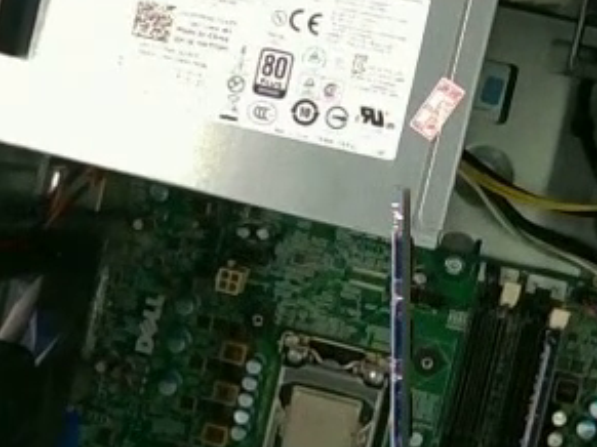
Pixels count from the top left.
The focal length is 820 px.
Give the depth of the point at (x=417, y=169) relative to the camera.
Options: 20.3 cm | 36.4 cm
20.3 cm
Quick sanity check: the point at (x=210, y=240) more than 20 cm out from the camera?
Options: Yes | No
Yes
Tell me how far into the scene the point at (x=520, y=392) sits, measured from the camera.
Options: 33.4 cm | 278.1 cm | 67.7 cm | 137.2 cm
33.4 cm
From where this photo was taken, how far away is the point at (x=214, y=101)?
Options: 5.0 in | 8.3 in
8.3 in
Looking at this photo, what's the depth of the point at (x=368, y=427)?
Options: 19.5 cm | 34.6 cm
34.6 cm
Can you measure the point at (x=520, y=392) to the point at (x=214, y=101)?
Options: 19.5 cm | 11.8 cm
19.5 cm
